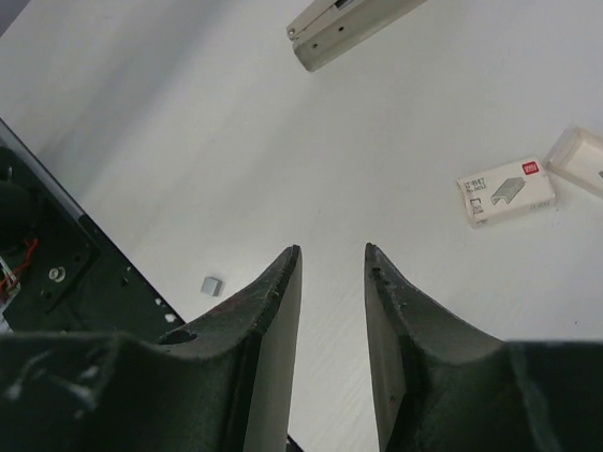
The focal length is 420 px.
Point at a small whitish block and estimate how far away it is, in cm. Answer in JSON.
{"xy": [513, 189], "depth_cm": 26.4}
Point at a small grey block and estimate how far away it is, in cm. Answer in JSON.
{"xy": [210, 288], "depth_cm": 32.3}
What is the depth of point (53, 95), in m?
0.45
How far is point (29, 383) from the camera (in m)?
0.03
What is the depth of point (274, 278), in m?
0.11
